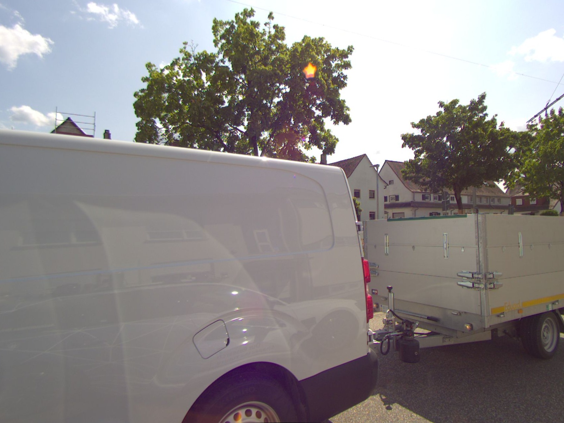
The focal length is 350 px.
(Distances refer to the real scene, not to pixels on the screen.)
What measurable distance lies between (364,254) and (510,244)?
2012mm

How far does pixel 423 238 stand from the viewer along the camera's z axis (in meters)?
4.24

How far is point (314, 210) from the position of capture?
2195mm

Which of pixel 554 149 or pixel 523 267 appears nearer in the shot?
pixel 523 267

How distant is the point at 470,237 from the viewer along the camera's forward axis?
378 cm

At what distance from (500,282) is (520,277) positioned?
27 centimetres

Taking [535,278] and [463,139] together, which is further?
[463,139]

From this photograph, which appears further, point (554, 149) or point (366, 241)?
point (554, 149)

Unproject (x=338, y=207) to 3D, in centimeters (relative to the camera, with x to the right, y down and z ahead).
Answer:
(37, -3, 231)

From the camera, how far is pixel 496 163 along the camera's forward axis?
74.5ft

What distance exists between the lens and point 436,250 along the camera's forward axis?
412 cm

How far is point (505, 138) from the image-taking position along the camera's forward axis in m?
21.6

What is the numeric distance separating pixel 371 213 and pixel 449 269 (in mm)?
2129

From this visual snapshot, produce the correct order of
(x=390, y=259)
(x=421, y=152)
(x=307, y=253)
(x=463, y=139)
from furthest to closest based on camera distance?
1. (x=421, y=152)
2. (x=463, y=139)
3. (x=390, y=259)
4. (x=307, y=253)

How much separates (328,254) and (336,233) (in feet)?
0.50

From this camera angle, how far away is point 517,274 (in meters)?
3.53

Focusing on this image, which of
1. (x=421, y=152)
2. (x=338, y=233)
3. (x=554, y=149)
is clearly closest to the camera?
(x=338, y=233)

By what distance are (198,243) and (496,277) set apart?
318 centimetres

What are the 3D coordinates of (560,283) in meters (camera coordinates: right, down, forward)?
(3.21, 0.80, 3.98)

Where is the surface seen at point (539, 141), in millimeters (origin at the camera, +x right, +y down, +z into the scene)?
(23353, -6084, 31428)

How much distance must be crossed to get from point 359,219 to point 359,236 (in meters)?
0.12

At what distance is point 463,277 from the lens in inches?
150

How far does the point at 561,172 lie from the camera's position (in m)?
29.8
